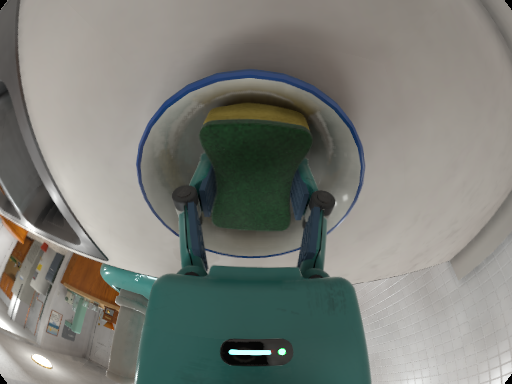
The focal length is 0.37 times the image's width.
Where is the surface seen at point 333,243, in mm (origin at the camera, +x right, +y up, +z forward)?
(117, -77, 261)

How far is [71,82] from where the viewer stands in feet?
0.316

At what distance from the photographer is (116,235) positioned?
0.836 feet

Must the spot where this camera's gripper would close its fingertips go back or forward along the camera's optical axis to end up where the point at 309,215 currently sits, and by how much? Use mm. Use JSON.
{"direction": "back", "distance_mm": 32}

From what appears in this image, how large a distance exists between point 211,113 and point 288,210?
88 mm

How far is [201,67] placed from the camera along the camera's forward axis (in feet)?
0.366

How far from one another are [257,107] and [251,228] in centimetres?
9.3

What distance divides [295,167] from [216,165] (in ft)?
0.162

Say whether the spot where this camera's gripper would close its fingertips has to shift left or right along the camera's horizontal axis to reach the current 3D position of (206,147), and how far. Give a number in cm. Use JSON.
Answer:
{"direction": "left", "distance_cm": 2.7}

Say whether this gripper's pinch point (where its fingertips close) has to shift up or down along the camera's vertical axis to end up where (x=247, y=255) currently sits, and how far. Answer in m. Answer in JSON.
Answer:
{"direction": "down", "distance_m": 0.070}

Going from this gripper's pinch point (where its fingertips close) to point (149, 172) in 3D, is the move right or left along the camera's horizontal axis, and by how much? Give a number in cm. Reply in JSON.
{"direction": "left", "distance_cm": 6.9}

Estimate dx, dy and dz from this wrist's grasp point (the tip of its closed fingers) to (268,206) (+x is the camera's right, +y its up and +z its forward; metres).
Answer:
(0.011, -0.022, 0.003)

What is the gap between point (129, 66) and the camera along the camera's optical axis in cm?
10.2

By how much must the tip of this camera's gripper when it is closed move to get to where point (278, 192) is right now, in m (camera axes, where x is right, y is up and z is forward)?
(0.017, -0.012, -0.005)

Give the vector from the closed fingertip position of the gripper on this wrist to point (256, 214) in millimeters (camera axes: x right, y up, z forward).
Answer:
(2, -29, 8)

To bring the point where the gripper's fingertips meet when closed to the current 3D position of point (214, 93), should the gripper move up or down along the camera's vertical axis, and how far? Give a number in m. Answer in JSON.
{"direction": "up", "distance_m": 0.040}

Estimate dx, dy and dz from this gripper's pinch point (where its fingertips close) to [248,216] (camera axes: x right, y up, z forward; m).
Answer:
(-0.004, -0.031, 0.010)

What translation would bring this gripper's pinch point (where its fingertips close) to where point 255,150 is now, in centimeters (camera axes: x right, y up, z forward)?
(0.1, 1.2, -3.0)

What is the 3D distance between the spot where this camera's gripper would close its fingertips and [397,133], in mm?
146

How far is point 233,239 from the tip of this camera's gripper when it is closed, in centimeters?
6.8
